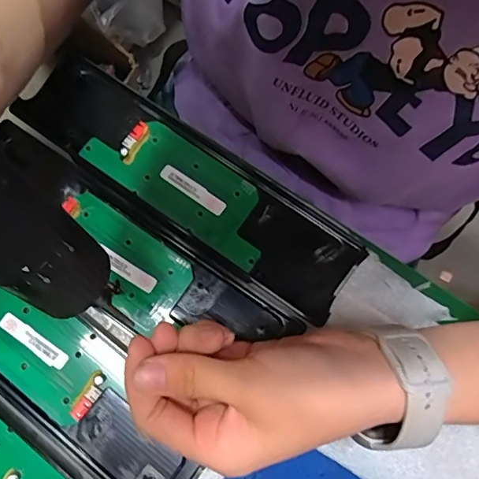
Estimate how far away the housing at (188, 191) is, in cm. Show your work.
Edge pixels: (14, 102), (329, 316)
Real size ≈ 26.0 cm
Size in the image = sqrt((329 - 14)^2 + (316 - 102)^2) = 381 px
Focal length ≈ 460 px
Distance from the camera = focal length * real size / size in the image = 460 * 26.0 / 381 = 31.4 cm
